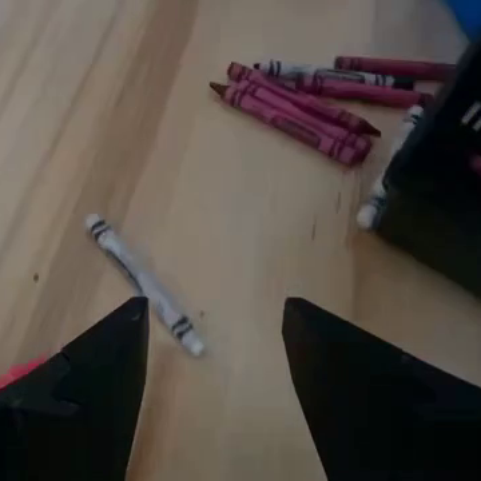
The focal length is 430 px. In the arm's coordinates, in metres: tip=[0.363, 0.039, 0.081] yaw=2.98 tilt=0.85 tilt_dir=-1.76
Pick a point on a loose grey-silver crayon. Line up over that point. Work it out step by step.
Loose grey-silver crayon: pixel (144, 283)
Where the gripper would land: (201, 383)
Error right in the image ≈ -0.024 m
Error up in the image ≈ 0.044 m
Image right, in the arm's axes = (cos(yaw), sin(yaw)) = (cos(2.98), sin(2.98)) = (-0.987, 0.161)
Image up, in the arm's axes = (-sin(yaw), cos(yaw)) = (-0.161, -0.987)
Move = error right × image right + error up × image up = -0.024 × (-0.987, 0.161) + 0.044 × (-0.161, -0.987) = (0.017, -0.047) m
New position = tip + move = (0.363, 0.039) + (0.017, -0.047) = (0.380, -0.008) m
Length of the move = √(0.017² + (-0.047)²) = 0.050 m
Lined up to begin with (within 0.02 m)? 0.050 ≥ 0.02, so no
